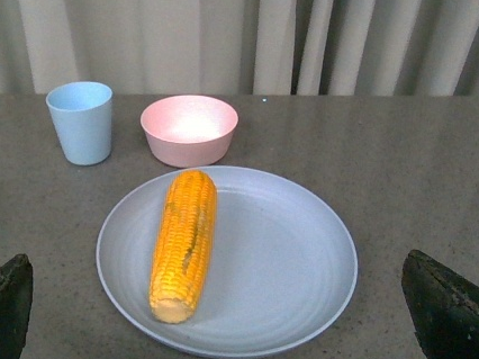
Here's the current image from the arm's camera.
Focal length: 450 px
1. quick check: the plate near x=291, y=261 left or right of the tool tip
I'd say right.
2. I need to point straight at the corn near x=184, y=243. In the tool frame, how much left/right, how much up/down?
Move 0.4 centimeters left and 17.1 centimeters down.
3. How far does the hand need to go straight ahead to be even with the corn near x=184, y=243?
Estimated 21.0 centimeters.
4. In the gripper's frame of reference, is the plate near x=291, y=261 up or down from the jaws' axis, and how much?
Shift 21.2 centimeters down.
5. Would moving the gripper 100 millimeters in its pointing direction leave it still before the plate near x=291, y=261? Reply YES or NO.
YES
